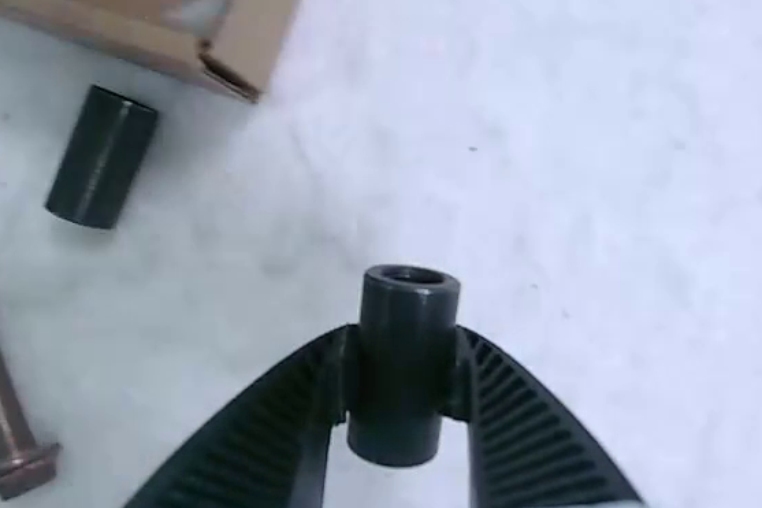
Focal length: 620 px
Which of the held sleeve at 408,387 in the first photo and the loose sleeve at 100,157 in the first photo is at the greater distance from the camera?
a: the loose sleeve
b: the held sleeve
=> a
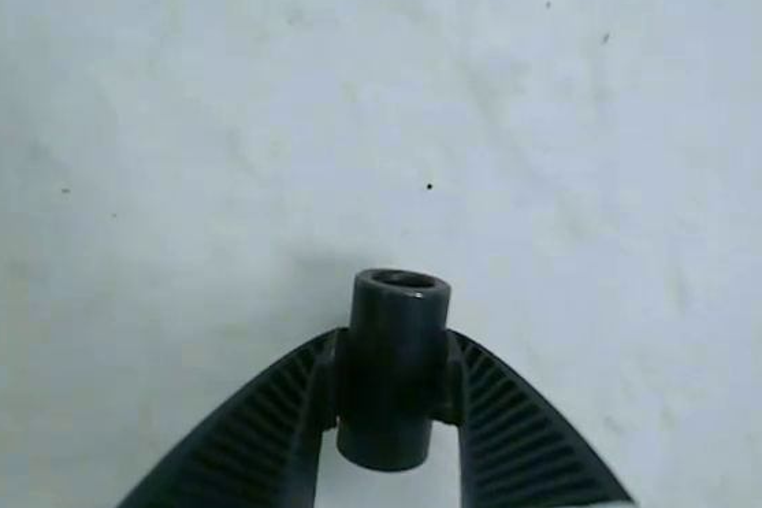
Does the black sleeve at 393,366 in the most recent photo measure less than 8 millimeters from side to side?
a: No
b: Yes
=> a
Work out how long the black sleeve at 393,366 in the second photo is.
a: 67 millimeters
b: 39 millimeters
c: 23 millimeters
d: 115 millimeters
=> b
